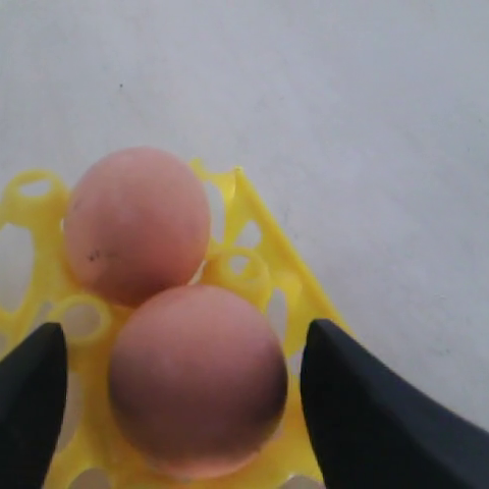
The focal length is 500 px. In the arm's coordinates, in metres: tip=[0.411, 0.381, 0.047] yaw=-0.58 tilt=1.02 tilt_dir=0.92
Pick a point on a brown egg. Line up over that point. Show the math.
Brown egg: at (197, 372)
Spot straight below the gripper: (189, 357)
Error right in the image ≈ 0.000 m
Error up in the image ≈ -0.009 m
Image right, in the arm's axes = (cos(yaw), sin(yaw)) = (cos(-0.58), sin(-0.58)) = (0.836, -0.548)
Image up, in the arm's axes = (-sin(yaw), cos(yaw)) = (0.548, 0.836)
Move = error right × image right + error up × image up = 0.000 × (0.836, -0.548) + (-0.009) × (0.548, 0.836) = (-0.005, -0.008) m
Goal = tip + move = (0.411, 0.381) + (-0.005, -0.008) = (0.406, 0.373) m
Distance to move = √((-0.005)² + (-0.008)²) = 0.009 m
Already lined up (within 0.02 m)? 0.009 < 0.02, so yes
